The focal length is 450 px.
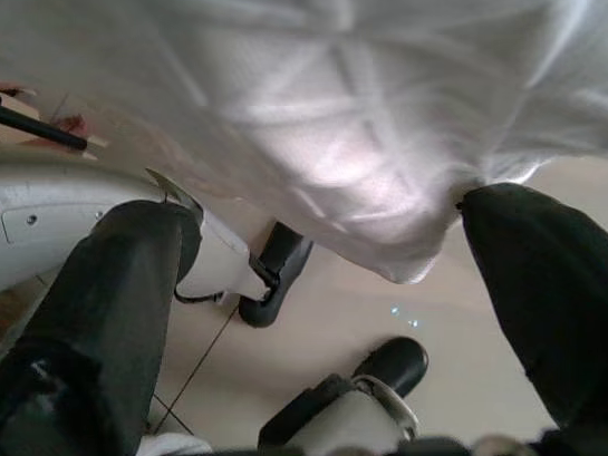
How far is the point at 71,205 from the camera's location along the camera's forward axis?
0.272m

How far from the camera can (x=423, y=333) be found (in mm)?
628

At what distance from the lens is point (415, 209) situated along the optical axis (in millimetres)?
103

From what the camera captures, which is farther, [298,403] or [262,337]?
[262,337]

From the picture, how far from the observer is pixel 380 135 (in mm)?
87

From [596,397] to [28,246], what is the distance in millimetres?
269

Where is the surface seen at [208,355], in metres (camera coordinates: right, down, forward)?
(-0.153, 0.203, 0.719)

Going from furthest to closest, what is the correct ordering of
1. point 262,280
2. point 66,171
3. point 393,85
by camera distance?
point 262,280, point 66,171, point 393,85

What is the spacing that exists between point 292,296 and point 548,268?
2.089ft

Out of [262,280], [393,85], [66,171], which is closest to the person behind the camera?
[393,85]

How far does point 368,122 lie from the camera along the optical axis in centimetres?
8.4

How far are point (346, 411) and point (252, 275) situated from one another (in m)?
0.277

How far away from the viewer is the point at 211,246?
1.360 ft

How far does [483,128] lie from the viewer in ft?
0.278

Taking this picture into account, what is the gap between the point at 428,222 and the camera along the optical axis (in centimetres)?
10.6

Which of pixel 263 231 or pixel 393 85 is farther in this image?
pixel 263 231

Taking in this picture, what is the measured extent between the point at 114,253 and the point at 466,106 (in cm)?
6.5

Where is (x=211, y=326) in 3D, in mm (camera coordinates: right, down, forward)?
(-151, 161, 737)

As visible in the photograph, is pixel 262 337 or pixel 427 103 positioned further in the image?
pixel 262 337

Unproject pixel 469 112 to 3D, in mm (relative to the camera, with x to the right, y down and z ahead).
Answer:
(30, -21, 82)

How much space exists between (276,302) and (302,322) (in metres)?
0.075

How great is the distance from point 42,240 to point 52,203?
23mm

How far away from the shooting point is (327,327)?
679 mm
